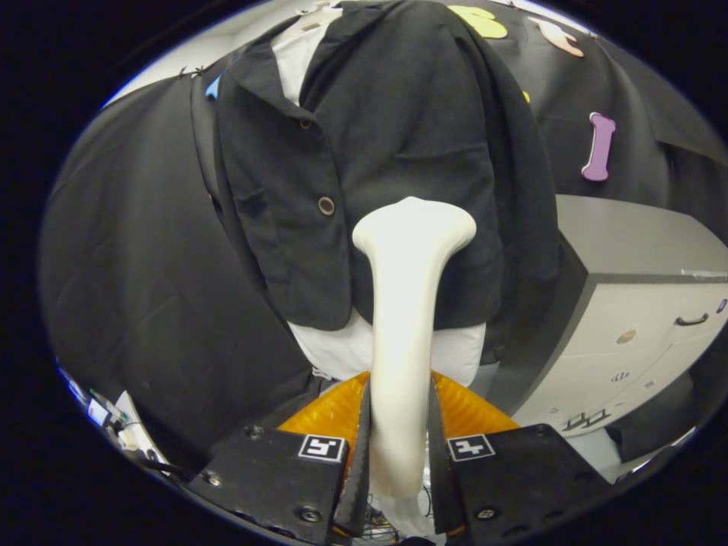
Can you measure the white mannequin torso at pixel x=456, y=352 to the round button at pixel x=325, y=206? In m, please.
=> approximately 0.298m
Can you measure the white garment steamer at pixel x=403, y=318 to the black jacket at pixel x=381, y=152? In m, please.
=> approximately 0.198m
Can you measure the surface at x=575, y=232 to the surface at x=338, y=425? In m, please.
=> approximately 0.360m
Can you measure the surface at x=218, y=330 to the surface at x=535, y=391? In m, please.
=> approximately 1.118m
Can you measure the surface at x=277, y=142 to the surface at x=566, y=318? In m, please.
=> approximately 0.453m
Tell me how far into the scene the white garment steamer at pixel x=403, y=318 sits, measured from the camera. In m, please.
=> approximately 0.125m
